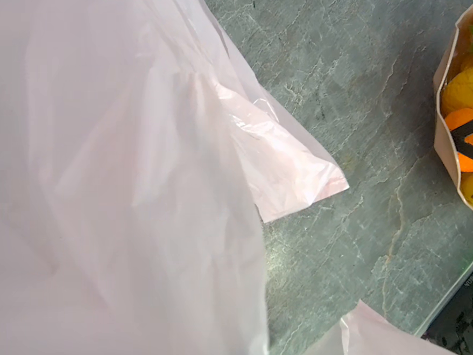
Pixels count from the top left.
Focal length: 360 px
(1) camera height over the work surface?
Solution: The camera is at 27.7 centimeters.
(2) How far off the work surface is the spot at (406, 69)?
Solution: Its height is 0.0 centimeters.
